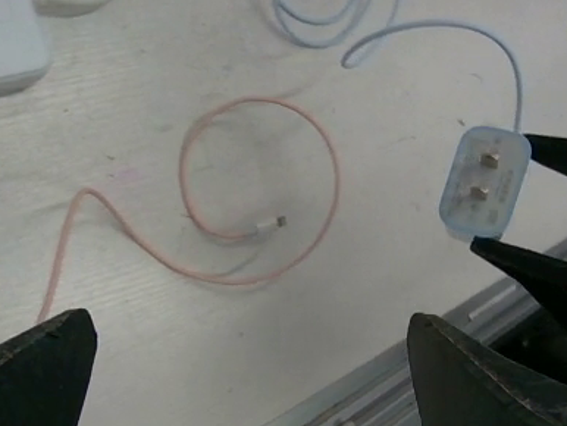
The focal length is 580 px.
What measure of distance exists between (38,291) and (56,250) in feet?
0.078

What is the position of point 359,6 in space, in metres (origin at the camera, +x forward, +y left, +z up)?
(0.433, -0.055, 0.149)

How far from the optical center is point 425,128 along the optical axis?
1.567ft

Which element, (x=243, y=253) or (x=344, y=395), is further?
(x=344, y=395)

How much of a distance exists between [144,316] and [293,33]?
0.693 feet

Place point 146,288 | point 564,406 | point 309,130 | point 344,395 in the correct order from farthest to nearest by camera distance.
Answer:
1. point 344,395
2. point 309,130
3. point 146,288
4. point 564,406

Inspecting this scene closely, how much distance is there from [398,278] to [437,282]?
0.048m

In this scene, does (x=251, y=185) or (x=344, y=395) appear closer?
(x=251, y=185)

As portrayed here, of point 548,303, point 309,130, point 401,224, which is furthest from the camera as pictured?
point 401,224

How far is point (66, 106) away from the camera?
0.310 metres

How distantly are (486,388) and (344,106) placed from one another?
34.8 cm

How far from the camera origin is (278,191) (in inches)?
15.48

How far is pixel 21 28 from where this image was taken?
0.269 meters

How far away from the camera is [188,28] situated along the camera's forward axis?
35.3cm

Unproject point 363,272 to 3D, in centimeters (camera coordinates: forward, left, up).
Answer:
(44.1, -6.1, -4.6)

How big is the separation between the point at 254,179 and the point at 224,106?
5.1 centimetres

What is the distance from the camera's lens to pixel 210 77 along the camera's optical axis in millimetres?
362

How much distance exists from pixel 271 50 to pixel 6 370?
32.0 centimetres

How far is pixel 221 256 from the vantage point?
1.205ft

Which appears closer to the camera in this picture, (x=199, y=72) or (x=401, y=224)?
(x=199, y=72)

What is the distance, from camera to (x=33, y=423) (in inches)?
4.32

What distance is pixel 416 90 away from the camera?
47.1cm

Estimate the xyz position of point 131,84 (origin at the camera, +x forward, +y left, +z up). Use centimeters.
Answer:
(33.2, 8.6, 7.2)
